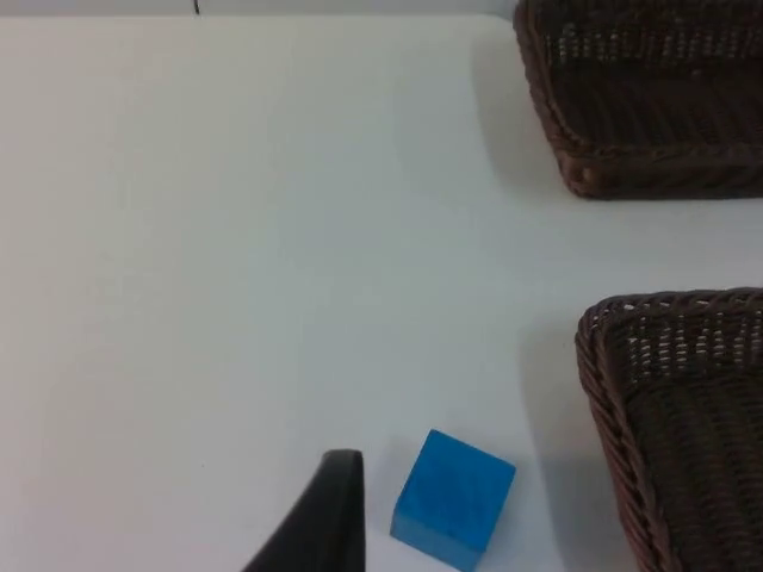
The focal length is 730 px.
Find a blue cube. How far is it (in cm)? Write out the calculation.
Pixel: (454, 498)
Opposite edges: (406, 481), (496, 522)
Size in the image = √((496 − 406)² + (522 − 481)²) = 99 px
Actual size ≈ 4.8 cm
Distance = focal length × actual size / size in the image = 730 × 4.8 / 99 = 35.4 cm
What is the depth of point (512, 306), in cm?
49.6
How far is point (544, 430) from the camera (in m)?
0.444
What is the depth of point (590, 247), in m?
0.529
